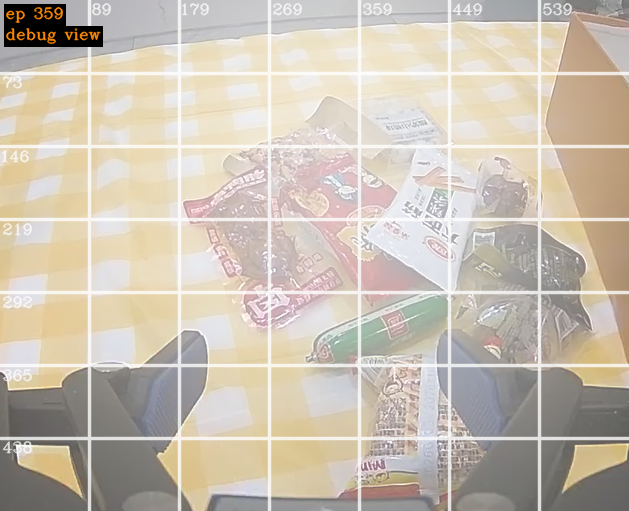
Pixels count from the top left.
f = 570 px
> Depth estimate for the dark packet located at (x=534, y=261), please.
336 mm
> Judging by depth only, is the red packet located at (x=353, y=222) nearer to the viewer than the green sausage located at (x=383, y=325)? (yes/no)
no
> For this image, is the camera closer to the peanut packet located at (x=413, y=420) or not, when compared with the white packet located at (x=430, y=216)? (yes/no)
yes
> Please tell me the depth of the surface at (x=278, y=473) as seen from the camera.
271 mm
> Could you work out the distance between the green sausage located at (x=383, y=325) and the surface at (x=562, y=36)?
532 mm
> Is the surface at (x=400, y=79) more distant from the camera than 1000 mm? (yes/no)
no
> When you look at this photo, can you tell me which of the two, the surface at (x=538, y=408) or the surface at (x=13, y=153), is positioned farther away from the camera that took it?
the surface at (x=13, y=153)
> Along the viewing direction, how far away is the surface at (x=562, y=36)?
637 mm
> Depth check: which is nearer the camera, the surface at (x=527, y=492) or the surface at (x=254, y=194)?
the surface at (x=527, y=492)
